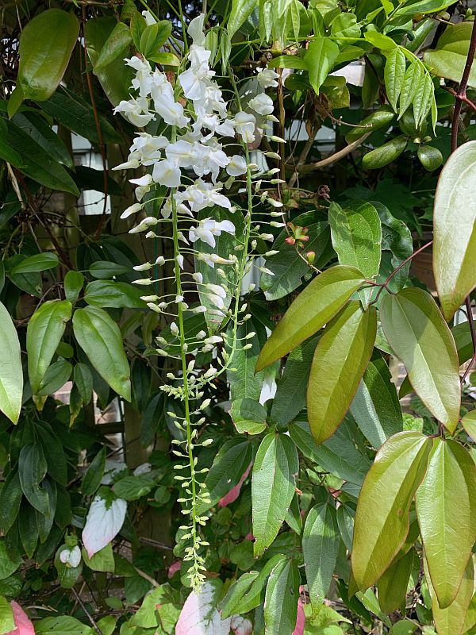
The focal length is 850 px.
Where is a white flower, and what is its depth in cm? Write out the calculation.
Location: (210, 231)
Edges: (189, 236), (234, 225)
Apparent span = √((234 - 189)² + (236 - 225)²) = 46 px
Actual span ≈ 2.7 cm
Distance from the camera = focal length × actual span / apparent span = 850 × 2.7 / 46 = 49.9 cm
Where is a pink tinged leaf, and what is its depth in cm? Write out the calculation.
Location: (102, 524)
Edges: (87, 554), (117, 498)
Apparent span = √((117 - 87)² + (554 - 498)²) = 64 px
Actual span ≈ 5.4 cm
Distance from the camera = focal length × actual span / apparent span = 850 × 5.4 / 64 = 71.7 cm
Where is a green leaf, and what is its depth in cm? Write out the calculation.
Location: (386, 505)
Edges: (359, 587), (410, 432)
Apparent span = √((410 - 359)² + (587 - 432)²) = 163 px
Actual span ≈ 8.9 cm
Distance from the camera = focal length × actual span / apparent span = 850 × 8.9 / 163 = 46.4 cm
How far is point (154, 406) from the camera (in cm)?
75.3
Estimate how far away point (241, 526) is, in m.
0.737
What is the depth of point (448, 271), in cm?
42.4
